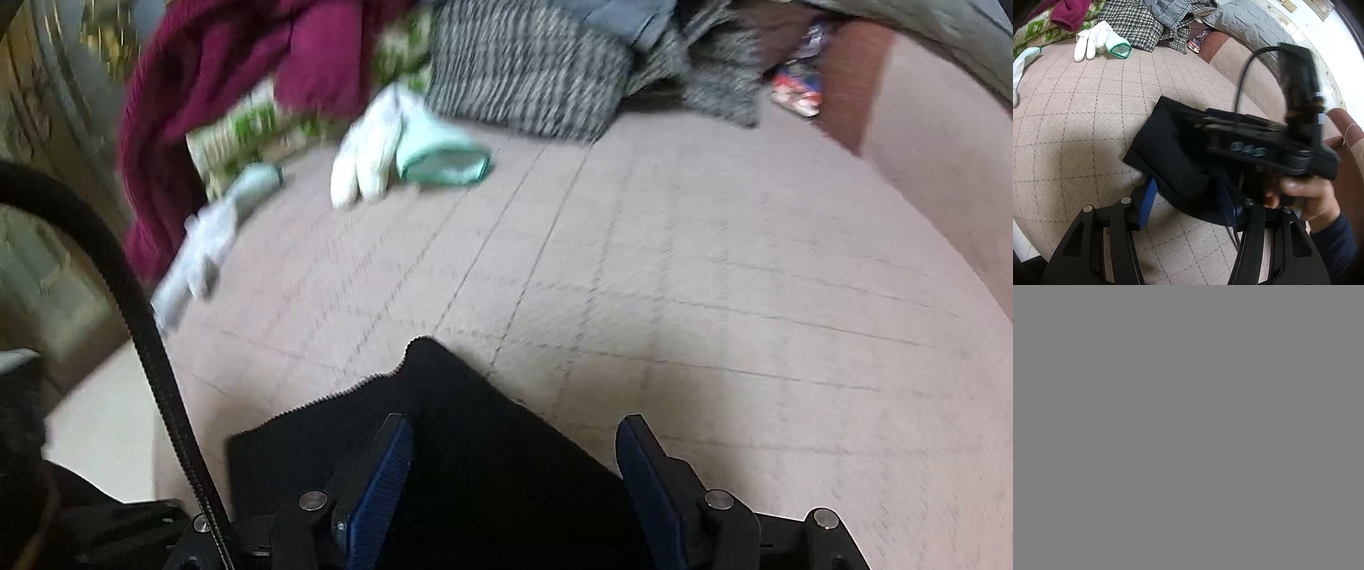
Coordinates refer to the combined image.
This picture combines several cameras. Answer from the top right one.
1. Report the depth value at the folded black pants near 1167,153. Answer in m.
The folded black pants near 1167,153 is at a depth of 0.12 m.
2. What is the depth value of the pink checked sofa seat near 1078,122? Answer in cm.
The pink checked sofa seat near 1078,122 is at a depth of 10 cm.
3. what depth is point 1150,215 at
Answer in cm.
Seen from the camera, point 1150,215 lies at a depth of 10 cm.
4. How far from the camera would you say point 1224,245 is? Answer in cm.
Along the camera's viewing axis, point 1224,245 is 11 cm out.
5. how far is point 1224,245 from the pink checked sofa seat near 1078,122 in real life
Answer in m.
The actual distance between the pink checked sofa seat near 1078,122 and point 1224,245 is close to 0.20 m.
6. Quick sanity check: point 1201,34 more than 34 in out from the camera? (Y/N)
N
